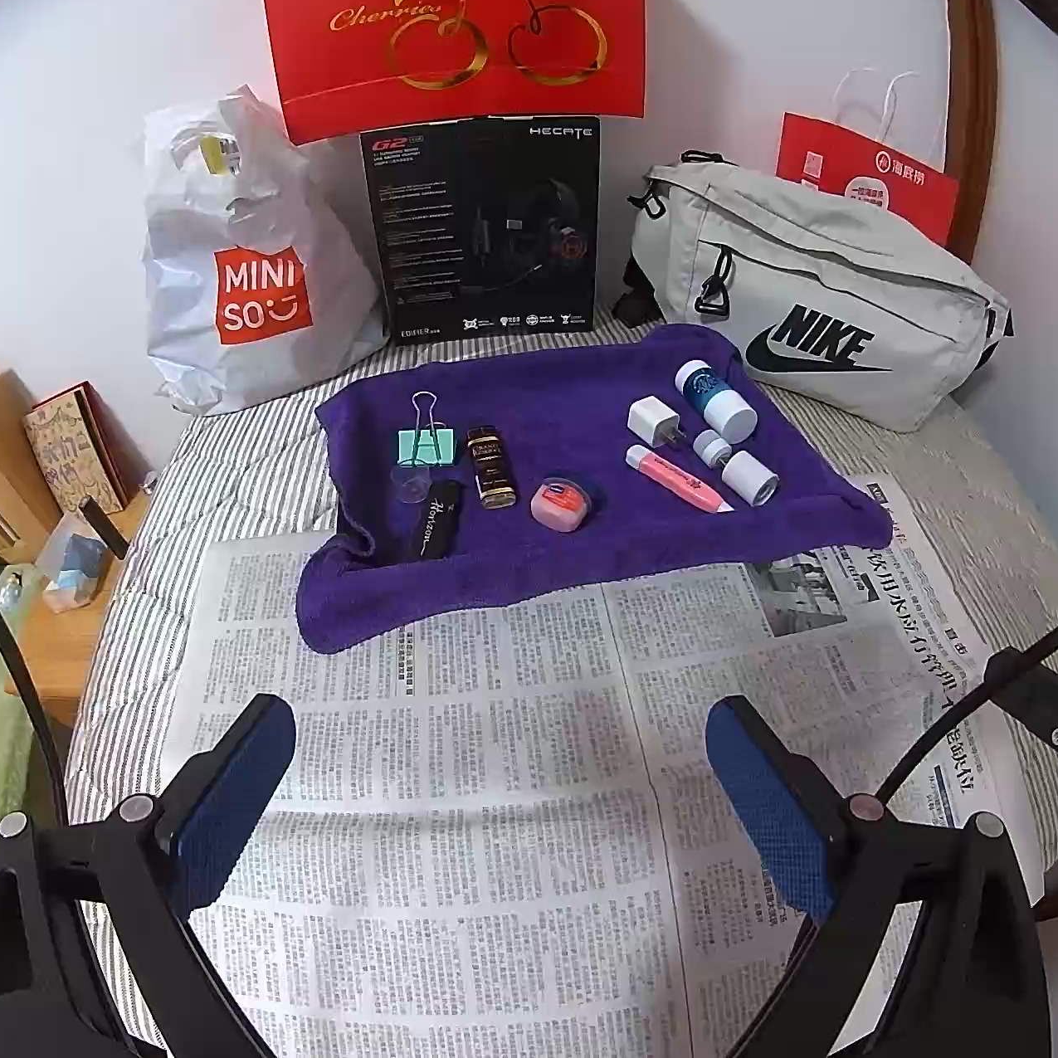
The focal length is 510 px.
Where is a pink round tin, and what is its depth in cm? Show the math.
Pixel: (558, 506)
Endpoints: (535, 493), (585, 518)
Apparent size = sqrt((585 - 535)**2 + (518 - 493)**2) = 56 px
Actual size ~ 3.5 cm
Depth = focal length * actual size / apparent size = 510 * 3.5 / 56 = 31.9 cm
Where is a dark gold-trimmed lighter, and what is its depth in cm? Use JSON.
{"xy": [490, 468], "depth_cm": 35.0}
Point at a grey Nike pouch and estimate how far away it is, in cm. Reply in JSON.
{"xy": [825, 310], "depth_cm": 34.5}
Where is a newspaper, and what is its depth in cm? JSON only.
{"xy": [475, 751], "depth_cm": 24.2}
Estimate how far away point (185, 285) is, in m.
0.342
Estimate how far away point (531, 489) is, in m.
0.348
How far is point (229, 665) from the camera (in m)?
0.277
